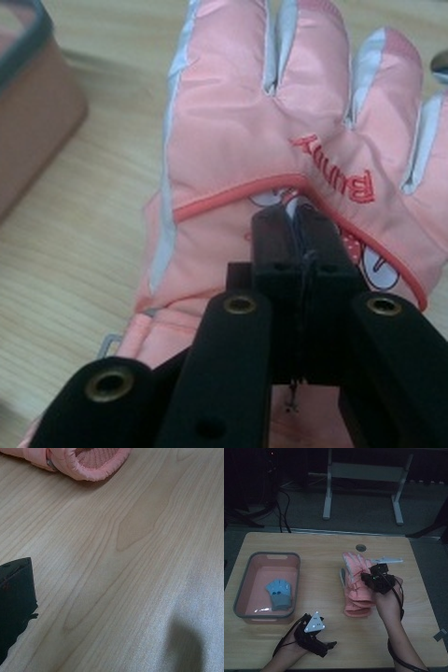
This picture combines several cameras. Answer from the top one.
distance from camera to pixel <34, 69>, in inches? 11.2 in
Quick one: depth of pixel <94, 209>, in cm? 30.1 cm
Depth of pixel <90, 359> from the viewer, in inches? 9.7 in
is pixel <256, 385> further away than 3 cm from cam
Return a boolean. True
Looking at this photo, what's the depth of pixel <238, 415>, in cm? 4.9 cm
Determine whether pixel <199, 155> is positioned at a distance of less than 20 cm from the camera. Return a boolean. True
